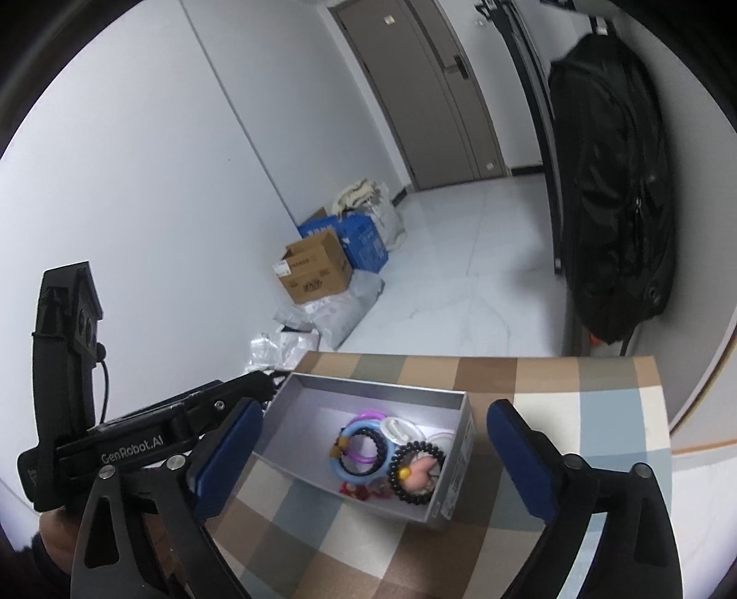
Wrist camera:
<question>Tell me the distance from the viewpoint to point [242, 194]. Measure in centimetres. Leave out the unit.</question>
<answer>103.8</answer>
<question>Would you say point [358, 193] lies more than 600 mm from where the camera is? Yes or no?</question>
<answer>Yes</answer>
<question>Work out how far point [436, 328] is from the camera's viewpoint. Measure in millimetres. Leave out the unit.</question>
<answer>974</answer>
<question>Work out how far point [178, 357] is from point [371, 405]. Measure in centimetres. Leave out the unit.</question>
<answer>90.5</answer>
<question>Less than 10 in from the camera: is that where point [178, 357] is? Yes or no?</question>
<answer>No</answer>
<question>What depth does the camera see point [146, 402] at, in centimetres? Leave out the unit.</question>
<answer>70.1</answer>
